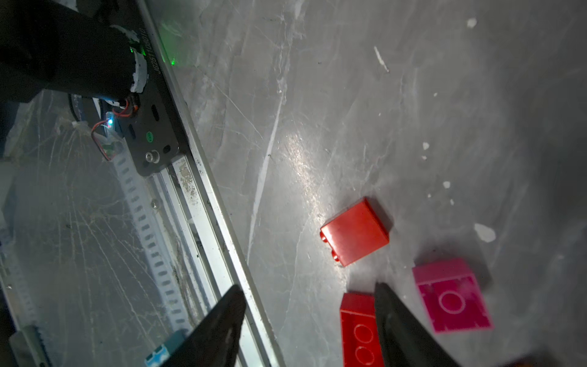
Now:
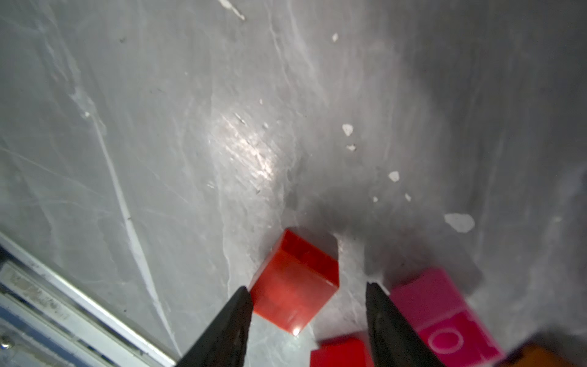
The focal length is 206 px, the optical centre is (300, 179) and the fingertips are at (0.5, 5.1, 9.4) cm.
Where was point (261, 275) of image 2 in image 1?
[334, 219]
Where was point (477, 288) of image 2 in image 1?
[486, 290]
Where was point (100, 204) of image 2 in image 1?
[257, 141]
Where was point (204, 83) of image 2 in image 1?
[352, 95]
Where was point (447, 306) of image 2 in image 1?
[459, 275]
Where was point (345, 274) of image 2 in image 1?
[390, 243]
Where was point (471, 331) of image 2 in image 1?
[471, 301]
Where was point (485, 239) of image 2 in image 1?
[501, 252]
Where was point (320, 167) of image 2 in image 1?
[400, 163]
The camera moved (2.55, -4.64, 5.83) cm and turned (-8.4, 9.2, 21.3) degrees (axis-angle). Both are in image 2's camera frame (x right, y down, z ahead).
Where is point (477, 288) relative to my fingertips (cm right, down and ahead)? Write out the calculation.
Match in image 1: (486, 290)
Lens distortion: small
Corrected for the turn = (486, 290) rotated by (8.4, -9.2, -21.3) degrees = (445, 187)
Parallax in y = 187 - 288 = -101 px
Pixels from centre = 187 - 179 = 8 px
Depth = (focal length * move down - pixels from centre * move ahead) / parallax = (206 * (-4.64) - 8 * 5.83) / (-101) = (-955.84 - 46.64) / (-101) = -1002.48 / (-101) = 9.9 cm
Right of the camera: about 8.5 cm
Down from the camera: about 4.9 cm
From the fingertips = (right, down, depth) - fingertips = (8.5, 4.9, 9.9) - (0.5, 5.1, 9.4) = (8.0, -0.2, 0.5) cm
Would closing now pinch that exact spot? no
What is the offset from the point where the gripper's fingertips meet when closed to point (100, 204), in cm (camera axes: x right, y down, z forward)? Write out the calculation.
Match in image 1: (257, 141)
Lens distortion: small
Corrected for the turn = (257, 141) rotated by (8.4, -9.2, -21.3) degrees = (202, 133)
Parallax in x = 202 - 100 = 102 px
Pixels from centre = 202 - 300 = -98 px
Depth = (focal length * move right - pixels from centre * move ahead) / parallax = (206 * 2.55 - (-98) * 5.83) / 102 = (525.3 - (-571.34)) / 102 = 1096.64 / 102 = 10.8 cm
Right of the camera = (x - centre x) * depth / focal length = (100 - 300) * 10.8 / 206 = -10.5 cm
Down from the camera = (y - centre y) * depth / focal length = (204 - 179) * 10.8 / 206 = 1.3 cm
From the fingertips = (right, down, depth) - fingertips = (-10.5, 1.3, 10.8) - (0.5, 5.1, 9.4) = (-11.0, -3.8, 1.4) cm
Would closing now pinch that exact spot? no
